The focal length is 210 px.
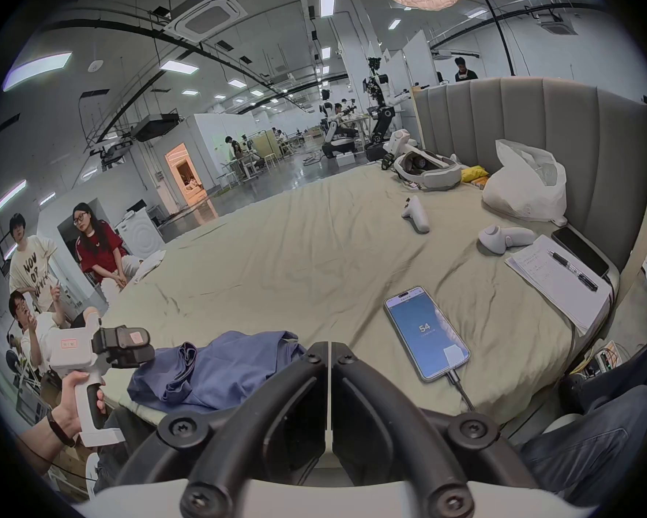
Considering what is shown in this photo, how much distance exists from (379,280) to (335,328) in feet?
0.399

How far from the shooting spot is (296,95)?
544.3 cm

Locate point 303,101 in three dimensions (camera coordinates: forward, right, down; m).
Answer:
(5.566, -0.715, -5.196)

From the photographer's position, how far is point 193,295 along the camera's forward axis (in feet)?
1.760

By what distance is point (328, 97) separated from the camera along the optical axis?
11.525ft

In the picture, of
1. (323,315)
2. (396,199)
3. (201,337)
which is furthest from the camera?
(396,199)

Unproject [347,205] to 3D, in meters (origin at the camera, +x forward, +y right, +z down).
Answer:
(0.676, 0.080, -0.177)

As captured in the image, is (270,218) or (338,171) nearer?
(270,218)

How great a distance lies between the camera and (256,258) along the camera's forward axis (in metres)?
0.588

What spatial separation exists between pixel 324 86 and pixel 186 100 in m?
4.751

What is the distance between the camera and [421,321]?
0.274m

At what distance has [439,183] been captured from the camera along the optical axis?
0.553 metres

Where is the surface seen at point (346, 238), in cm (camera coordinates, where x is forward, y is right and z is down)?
(52.1, 5.8, -5.3)

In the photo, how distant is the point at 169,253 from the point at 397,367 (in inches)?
49.37

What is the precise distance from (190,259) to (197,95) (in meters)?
7.802

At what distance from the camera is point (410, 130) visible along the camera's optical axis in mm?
3203

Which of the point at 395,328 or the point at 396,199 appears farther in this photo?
the point at 396,199

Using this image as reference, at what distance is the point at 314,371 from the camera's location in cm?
8.1

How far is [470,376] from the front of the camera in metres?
0.186

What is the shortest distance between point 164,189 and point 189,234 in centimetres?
705.5

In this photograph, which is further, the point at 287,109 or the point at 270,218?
the point at 287,109

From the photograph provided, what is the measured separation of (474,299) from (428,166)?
2.132 ft

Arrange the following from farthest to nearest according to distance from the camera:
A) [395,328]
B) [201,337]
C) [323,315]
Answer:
[201,337]
[323,315]
[395,328]
